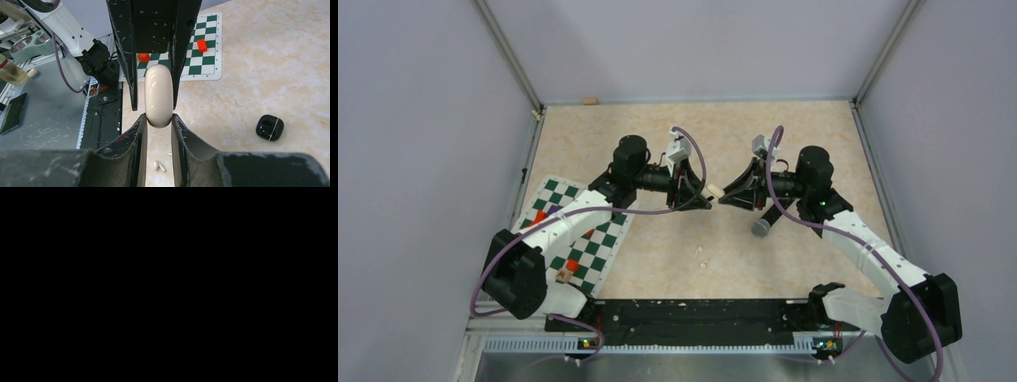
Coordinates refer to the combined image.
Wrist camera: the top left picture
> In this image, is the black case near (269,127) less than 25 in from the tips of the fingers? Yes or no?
Yes.
